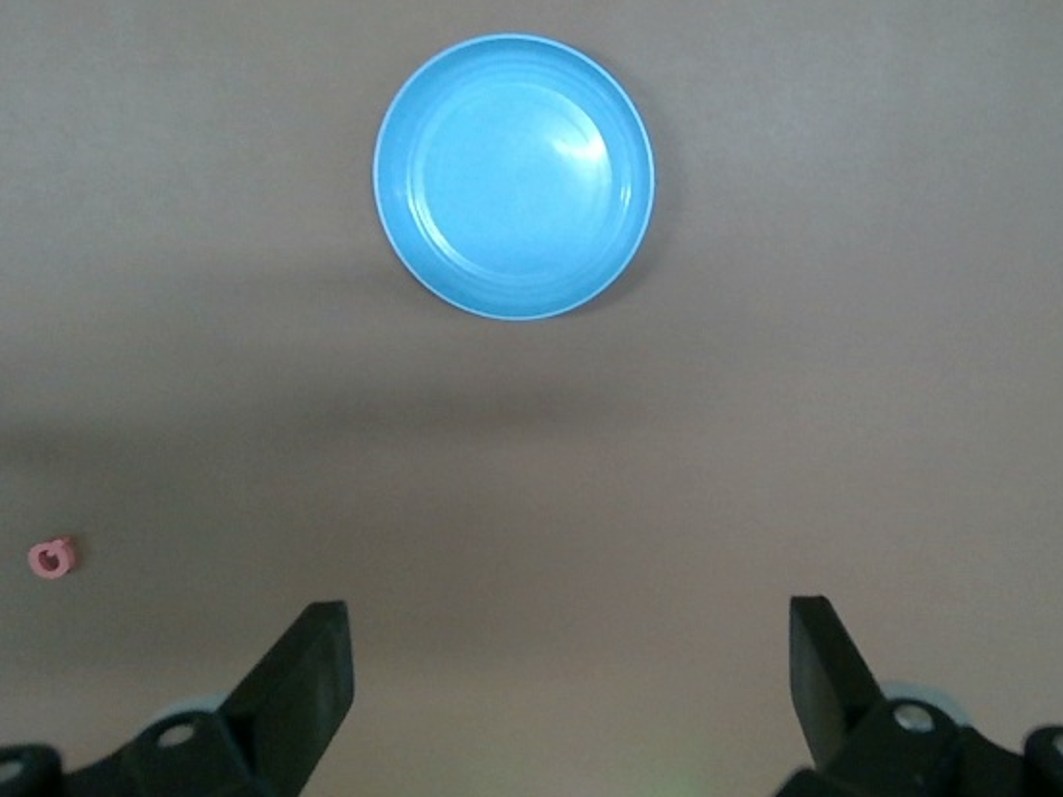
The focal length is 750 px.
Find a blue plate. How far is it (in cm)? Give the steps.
Pixel: (514, 176)
Edge pixels: (514, 35), (514, 319)
Span in pixels = 319 - 35 = 284 px
Physical span ≈ 19.6 cm
Depth = focal length · physical span / span in pixels = 750 · 19.6 / 284 = 51.8 cm
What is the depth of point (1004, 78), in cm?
52.2
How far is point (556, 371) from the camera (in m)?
0.574
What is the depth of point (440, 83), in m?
0.520
